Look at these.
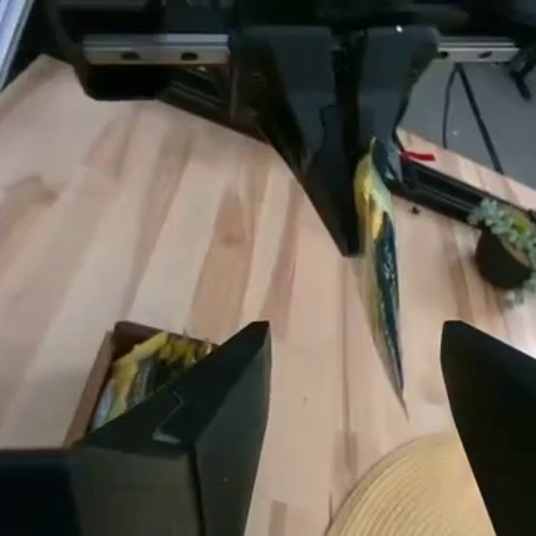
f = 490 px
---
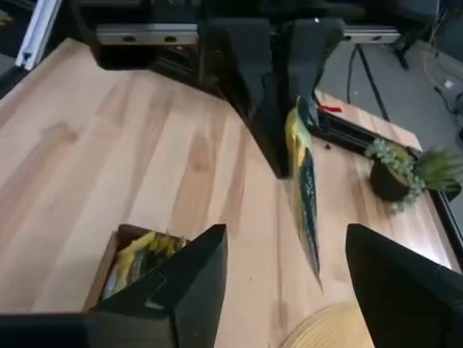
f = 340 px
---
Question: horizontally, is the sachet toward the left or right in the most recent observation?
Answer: Right

